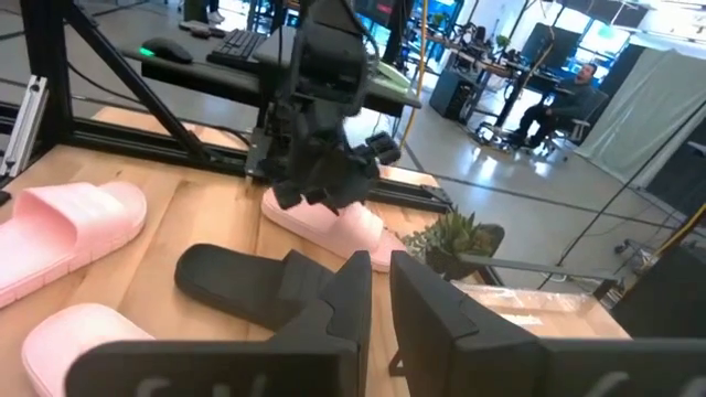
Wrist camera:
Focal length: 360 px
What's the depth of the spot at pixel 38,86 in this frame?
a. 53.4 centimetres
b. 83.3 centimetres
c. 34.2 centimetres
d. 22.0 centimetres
a.
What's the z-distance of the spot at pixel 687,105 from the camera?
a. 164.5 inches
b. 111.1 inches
a.
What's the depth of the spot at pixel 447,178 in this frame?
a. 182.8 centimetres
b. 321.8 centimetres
b.
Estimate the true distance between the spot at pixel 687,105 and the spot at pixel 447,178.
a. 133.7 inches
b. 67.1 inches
a.
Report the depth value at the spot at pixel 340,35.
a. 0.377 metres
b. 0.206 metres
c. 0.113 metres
a.
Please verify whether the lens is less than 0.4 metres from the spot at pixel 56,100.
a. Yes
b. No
b.
